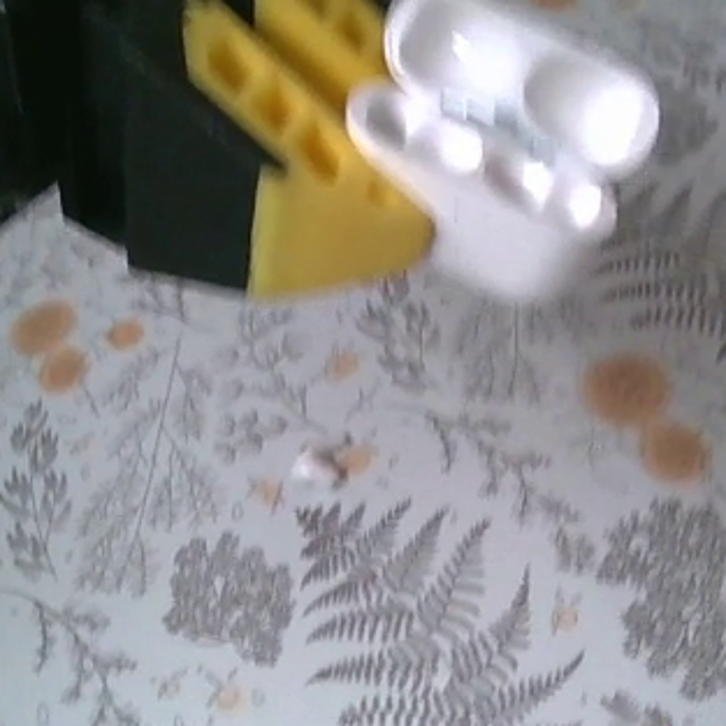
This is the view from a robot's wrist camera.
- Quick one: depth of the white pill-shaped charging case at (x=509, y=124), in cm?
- ~18.9 centimetres.
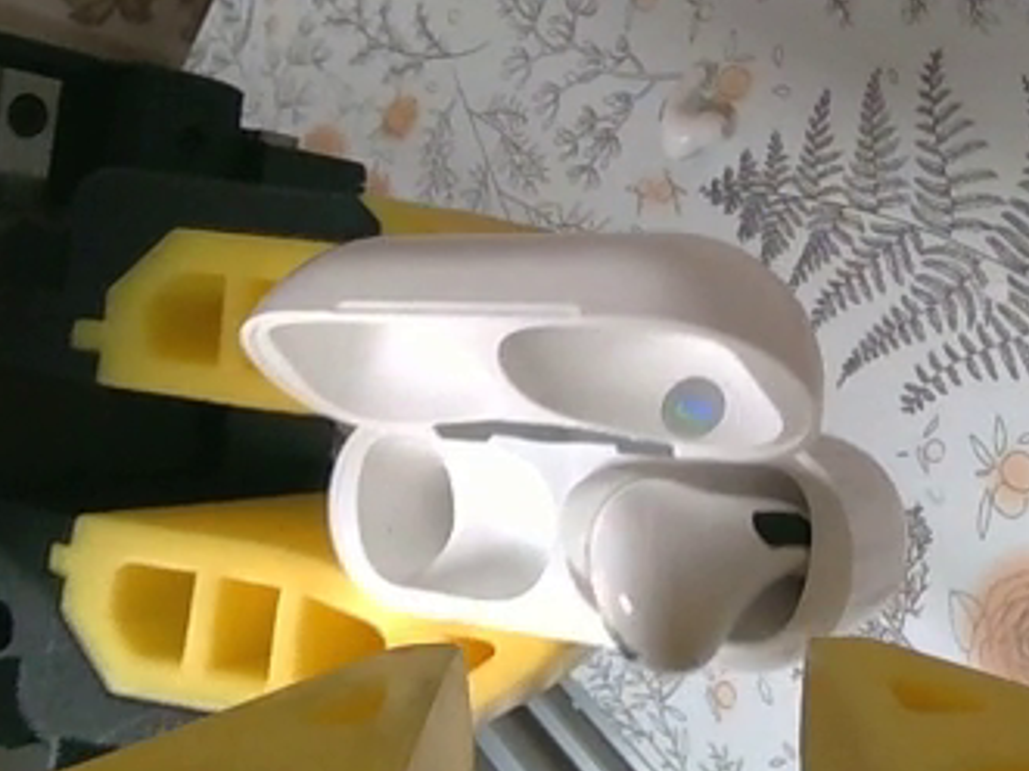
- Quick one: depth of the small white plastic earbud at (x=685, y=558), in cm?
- ~10.5 centimetres.
